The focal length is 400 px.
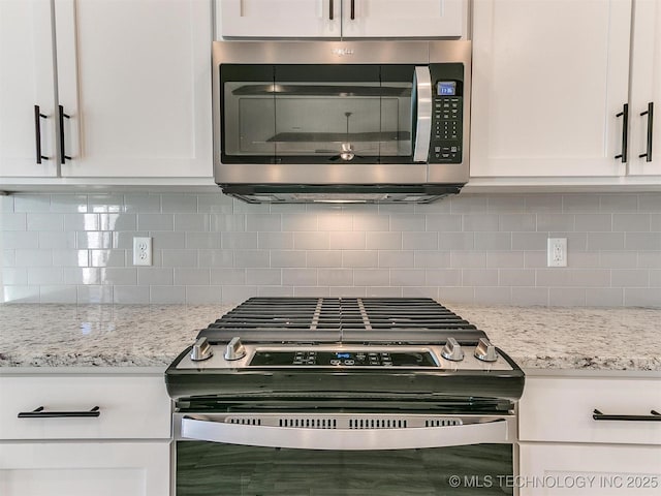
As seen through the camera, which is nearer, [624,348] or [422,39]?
[624,348]

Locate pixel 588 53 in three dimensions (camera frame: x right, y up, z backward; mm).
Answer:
(795, 601, -1220)

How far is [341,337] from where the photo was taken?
1.06 metres

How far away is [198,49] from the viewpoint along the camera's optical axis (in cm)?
123

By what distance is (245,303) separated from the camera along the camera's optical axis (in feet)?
4.81

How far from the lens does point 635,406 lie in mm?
944

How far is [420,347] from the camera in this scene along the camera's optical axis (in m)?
1.02

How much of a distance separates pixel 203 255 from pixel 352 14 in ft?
3.32

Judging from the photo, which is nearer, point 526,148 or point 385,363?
point 385,363

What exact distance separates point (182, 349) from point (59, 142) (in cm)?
79

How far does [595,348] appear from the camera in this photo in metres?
0.99

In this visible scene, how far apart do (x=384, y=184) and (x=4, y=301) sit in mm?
1552

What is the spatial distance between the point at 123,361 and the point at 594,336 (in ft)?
4.09

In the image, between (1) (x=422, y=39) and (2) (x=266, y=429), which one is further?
(1) (x=422, y=39)

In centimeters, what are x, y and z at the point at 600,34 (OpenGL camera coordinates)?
(83, 65, -121)

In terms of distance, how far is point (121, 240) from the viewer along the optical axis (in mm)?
1577

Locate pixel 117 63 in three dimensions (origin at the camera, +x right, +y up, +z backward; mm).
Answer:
(-668, 577, -1238)

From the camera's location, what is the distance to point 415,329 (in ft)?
3.64

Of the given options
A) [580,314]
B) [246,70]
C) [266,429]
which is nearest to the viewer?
[266,429]

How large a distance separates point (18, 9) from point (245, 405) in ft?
4.54

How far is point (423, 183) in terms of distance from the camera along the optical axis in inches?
47.1

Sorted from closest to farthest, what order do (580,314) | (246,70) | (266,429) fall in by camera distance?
(266,429) → (246,70) → (580,314)

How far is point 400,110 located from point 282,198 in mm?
553
